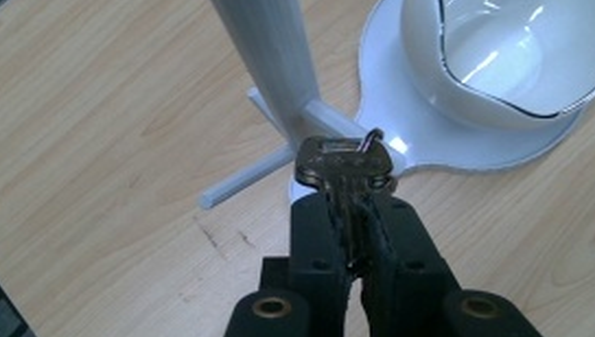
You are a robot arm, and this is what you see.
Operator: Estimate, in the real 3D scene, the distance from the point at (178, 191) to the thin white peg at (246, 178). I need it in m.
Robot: roughly 0.181 meters
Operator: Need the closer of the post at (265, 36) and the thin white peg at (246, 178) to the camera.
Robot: That's the post.
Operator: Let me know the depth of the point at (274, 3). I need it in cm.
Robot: The camera is 10.9 centimeters from the point at (274, 3).
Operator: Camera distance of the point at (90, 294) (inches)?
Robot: 13.9 inches or so.
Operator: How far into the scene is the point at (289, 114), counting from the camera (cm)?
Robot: Estimated at 16.7 centimeters.
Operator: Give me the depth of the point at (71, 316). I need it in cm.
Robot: About 35.1 centimeters from the camera.
